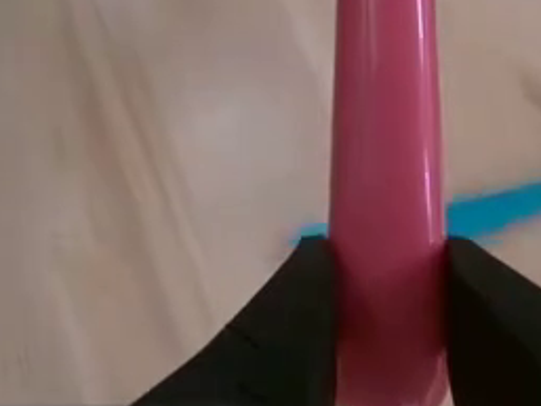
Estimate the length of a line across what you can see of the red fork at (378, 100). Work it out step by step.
True span ≈ 1.5 cm
Edges: (336, 101), (439, 100)
Span in the image = √((439 - 336)² + (101 - 100)²) = 103 px
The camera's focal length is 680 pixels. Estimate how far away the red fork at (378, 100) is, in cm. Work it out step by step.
Distance from the camera = focal length × true span / span in the image = 680 × 1.5 / 103 = 9.9 cm
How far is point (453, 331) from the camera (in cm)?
9.1
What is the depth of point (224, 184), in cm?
19.2
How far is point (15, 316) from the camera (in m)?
0.19
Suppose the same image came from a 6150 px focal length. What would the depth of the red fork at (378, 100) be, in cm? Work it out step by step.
Distance from the camera = focal length × true span / span in the image = 6150 × 1.5 / 103 = 89.6 cm
